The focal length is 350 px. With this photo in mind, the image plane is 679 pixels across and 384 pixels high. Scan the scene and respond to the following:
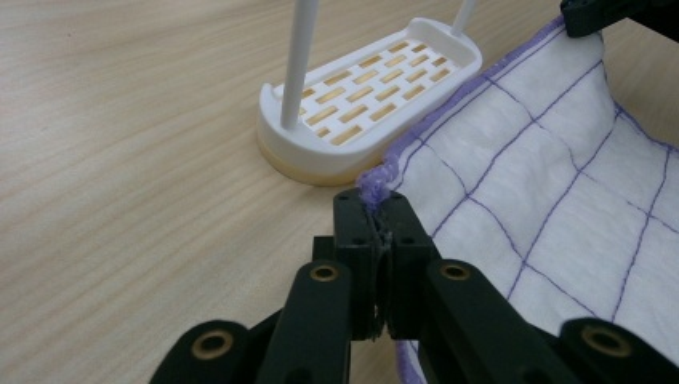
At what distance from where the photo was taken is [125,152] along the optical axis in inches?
6.40

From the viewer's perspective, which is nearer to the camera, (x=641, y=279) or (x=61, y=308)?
(x=61, y=308)

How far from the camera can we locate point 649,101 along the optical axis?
293 mm

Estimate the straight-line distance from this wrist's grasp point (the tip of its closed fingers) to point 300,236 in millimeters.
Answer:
51

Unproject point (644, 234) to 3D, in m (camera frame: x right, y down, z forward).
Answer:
(0.172, 0.024, 0.194)

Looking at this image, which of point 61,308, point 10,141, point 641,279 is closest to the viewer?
point 61,308

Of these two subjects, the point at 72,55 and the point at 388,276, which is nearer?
the point at 388,276

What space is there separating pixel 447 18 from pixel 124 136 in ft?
0.917

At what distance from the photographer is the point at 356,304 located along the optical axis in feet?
0.256

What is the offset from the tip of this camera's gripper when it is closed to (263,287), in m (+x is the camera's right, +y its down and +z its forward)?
(-0.040, 0.030, 0.025)

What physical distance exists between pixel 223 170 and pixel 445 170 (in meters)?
0.111

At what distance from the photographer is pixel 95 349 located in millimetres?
115

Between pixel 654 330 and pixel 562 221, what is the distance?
6.0 centimetres

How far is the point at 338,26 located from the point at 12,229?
23.1 centimetres

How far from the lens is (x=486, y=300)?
0.204 ft

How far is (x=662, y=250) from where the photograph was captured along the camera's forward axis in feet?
0.618

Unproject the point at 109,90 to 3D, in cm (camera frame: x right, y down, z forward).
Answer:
(-12.2, -5.4, 18.3)

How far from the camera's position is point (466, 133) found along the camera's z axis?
0.644 ft

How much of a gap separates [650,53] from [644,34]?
4.4 cm

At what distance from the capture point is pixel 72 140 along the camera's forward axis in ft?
0.528

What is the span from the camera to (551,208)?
0.630ft

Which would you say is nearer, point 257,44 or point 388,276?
point 388,276

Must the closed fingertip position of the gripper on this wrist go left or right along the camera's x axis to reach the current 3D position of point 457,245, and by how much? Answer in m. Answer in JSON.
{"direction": "right", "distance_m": 0.045}

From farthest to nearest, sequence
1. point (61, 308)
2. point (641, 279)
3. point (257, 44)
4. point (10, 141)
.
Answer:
point (257, 44) > point (641, 279) > point (10, 141) > point (61, 308)

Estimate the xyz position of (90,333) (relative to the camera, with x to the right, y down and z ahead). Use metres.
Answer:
(-0.085, 0.048, 0.117)

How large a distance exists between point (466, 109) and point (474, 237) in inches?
3.16

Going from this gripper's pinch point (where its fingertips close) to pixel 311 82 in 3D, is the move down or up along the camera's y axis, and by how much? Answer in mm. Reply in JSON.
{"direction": "up", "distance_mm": 70}
